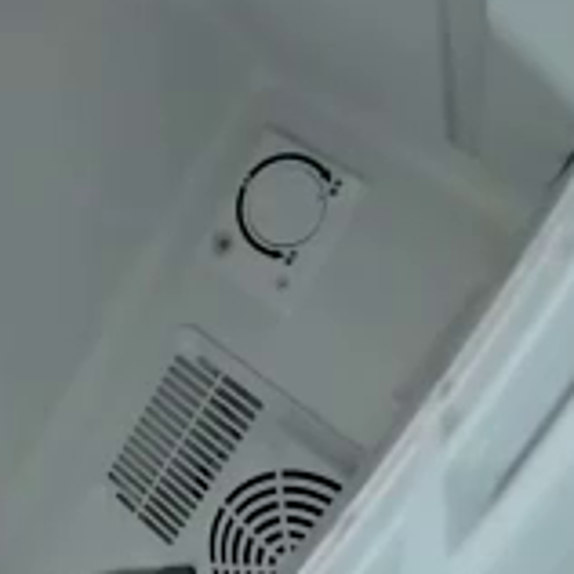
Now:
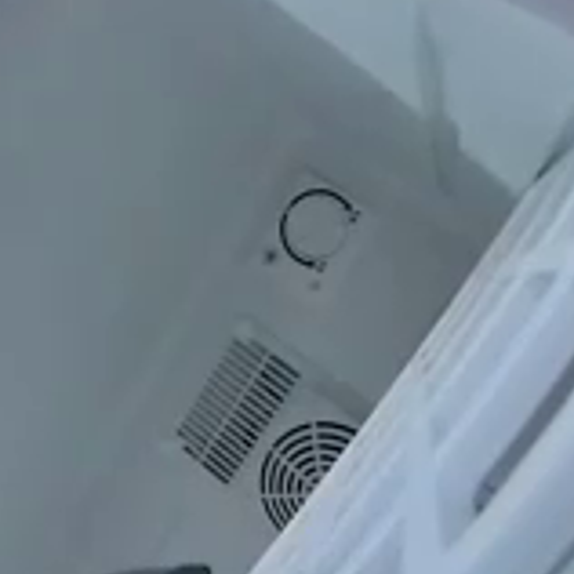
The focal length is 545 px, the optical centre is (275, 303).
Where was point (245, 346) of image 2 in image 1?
[191, 366]
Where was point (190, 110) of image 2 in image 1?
[75, 19]
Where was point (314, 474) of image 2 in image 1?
[278, 541]
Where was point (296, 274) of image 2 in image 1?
[257, 268]
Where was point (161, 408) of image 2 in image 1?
[88, 444]
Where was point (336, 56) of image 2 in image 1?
out of view
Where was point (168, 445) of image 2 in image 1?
[99, 490]
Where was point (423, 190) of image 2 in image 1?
[428, 148]
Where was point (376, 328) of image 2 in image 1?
[364, 342]
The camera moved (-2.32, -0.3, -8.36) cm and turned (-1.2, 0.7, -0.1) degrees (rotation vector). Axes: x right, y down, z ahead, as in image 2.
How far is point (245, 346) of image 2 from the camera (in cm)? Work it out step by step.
Same point in image 1: (191, 366)
Lens distortion: small
Without the rotation = (191, 366) rotated by (1.2, -0.7, 0.1) degrees = (184, 354)
Parallax in x = 184 − 245 = -61 px
Pixels from centre = 184 − 275 = -91 px
Depth = (focal length × move right − pixels from centre × move ahead) / parallax = (545 × (-2.32) − (-91) × (-8.36)) / (-61) = (-1264.4 − 760.76) / (-61) = -2025.16 / (-61) = 33.2 cm
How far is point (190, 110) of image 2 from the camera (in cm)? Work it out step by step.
Same point in image 1: (75, 19)
Lens distortion: too large to triangulate
Depth ≈ 22.3 cm
